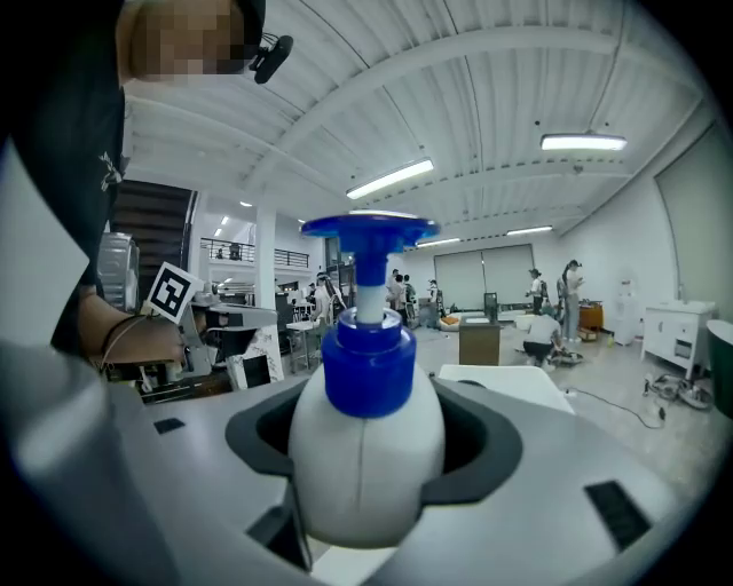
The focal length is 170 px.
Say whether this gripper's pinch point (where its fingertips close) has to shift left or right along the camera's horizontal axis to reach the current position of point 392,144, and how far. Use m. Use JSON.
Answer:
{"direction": "right", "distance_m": 0.277}

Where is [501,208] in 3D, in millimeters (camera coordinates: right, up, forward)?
(2895, 1850, 3040)

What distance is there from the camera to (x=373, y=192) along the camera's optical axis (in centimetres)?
267.8

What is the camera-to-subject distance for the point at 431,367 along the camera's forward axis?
97.74 inches

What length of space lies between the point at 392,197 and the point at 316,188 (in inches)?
50.77

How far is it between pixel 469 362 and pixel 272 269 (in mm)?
2843

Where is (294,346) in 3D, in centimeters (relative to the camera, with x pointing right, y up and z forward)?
(-125.3, -90.2, 273.2)

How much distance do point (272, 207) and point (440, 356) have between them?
3.737 meters

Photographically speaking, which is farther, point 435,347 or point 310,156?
point 435,347

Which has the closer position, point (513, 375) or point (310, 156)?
point (513, 375)

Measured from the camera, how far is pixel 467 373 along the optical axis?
108.5cm

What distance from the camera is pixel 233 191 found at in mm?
1800

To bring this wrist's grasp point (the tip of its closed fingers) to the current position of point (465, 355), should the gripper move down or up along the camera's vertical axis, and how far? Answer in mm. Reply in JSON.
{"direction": "down", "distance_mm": 689}

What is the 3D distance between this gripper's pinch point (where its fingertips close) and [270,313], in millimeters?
198

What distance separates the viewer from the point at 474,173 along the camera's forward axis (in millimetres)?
2034

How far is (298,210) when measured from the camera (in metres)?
2.681

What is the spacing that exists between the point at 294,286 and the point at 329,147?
32.331 feet

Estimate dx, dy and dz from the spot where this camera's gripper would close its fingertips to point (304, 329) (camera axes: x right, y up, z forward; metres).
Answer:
(-0.911, -0.458, 2.230)

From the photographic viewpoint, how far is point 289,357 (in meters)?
2.549

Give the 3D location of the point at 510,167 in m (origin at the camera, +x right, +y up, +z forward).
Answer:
(2.015, 1.794, 1.734)

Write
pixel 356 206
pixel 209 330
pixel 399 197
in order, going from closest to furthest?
pixel 209 330 → pixel 399 197 → pixel 356 206

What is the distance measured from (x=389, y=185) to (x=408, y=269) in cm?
376.7

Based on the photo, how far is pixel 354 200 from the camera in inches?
114.63

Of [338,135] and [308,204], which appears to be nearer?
[338,135]

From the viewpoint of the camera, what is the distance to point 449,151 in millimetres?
1693

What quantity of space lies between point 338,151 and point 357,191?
0.557m

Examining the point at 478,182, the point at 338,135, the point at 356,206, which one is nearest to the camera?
the point at 338,135
